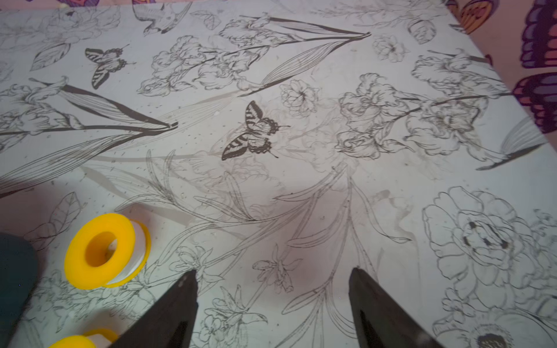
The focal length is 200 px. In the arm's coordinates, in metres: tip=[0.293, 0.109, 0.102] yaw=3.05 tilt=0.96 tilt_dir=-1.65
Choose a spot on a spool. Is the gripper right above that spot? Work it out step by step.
Spool: at (119, 249)
Where the gripper would land: (275, 283)
Gap right in the image: about -0.134 m
Gap up in the image: about 0.022 m
Image right, in the arm's axes = (cos(yaw), sin(yaw)) = (cos(3.05), sin(3.05)) = (-0.996, 0.091)
Image up, in the arm's axes = (-sin(yaw), cos(yaw)) = (-0.091, -0.996)
Move = gap right * image right + gap up * image up = -0.134 * (-0.996, 0.091) + 0.022 * (-0.091, -0.996) = (0.131, -0.034) m
Goal = tip + move = (0.293, 0.109) + (0.131, -0.034) = (0.424, 0.075) m
Distance to move = sqrt(0.131^2 + (-0.034)^2) = 0.135 m
Lined up (within 0.02 m)? 0.135 >= 0.02, so no
